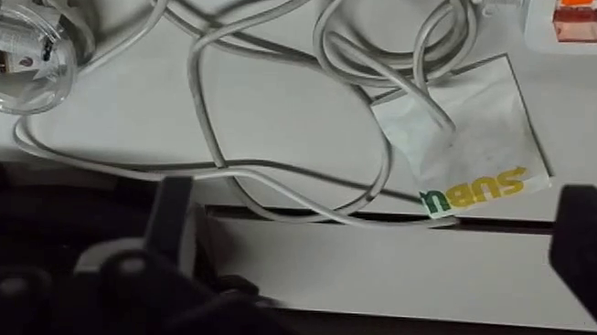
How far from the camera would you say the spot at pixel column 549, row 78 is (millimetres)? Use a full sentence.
From where the picture was taken, the spot at pixel column 549, row 78 is about 599 mm away.
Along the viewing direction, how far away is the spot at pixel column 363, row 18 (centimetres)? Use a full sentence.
The spot at pixel column 363, row 18 lies at roughly 57.7 cm from the camera.
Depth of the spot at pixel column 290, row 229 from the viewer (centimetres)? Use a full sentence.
From the viewpoint of this photo, the spot at pixel column 290, row 229 is 76.1 cm away.
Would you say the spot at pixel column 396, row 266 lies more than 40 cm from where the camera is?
yep
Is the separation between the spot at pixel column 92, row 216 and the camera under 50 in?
yep
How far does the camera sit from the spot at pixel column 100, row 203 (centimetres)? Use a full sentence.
The distance between the lens and the spot at pixel column 100, row 203 is 70.7 cm.
